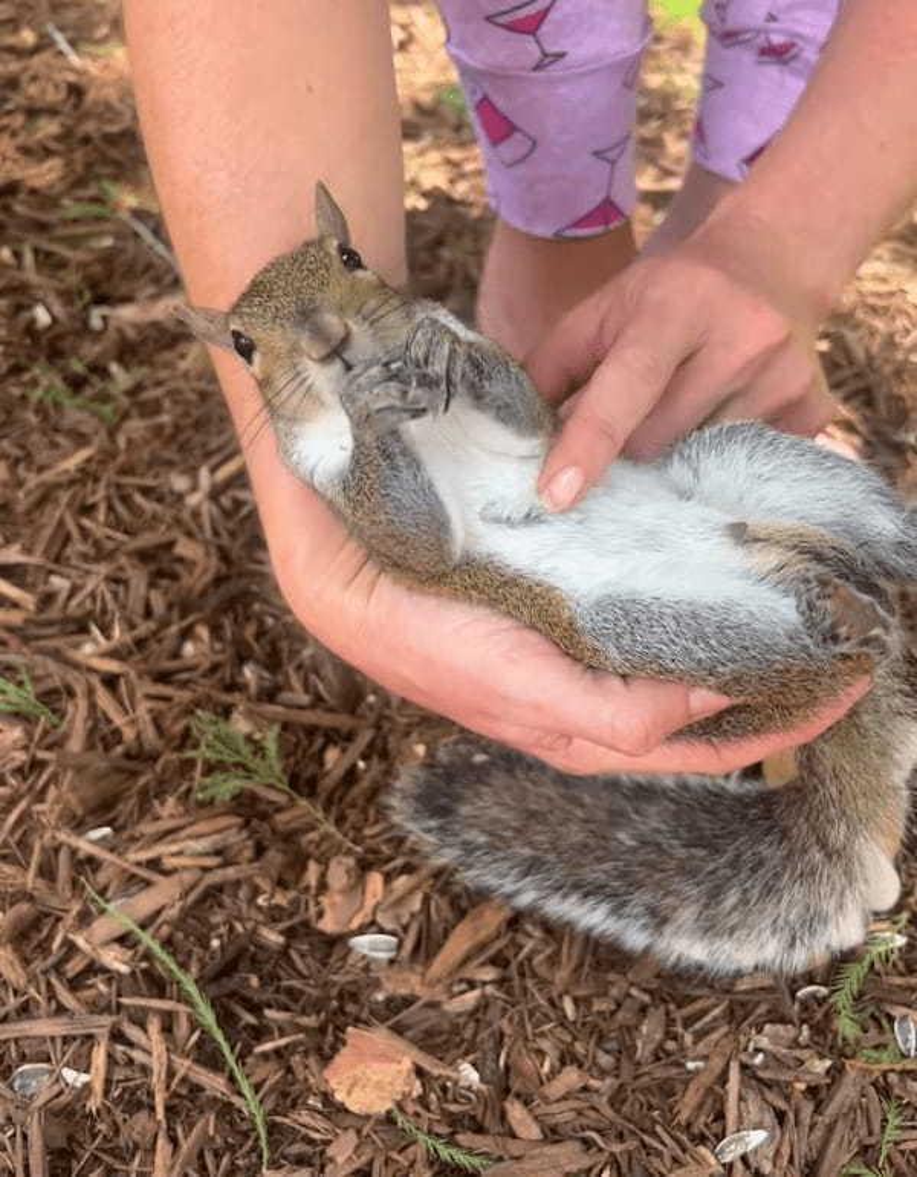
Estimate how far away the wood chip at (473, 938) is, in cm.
27.8
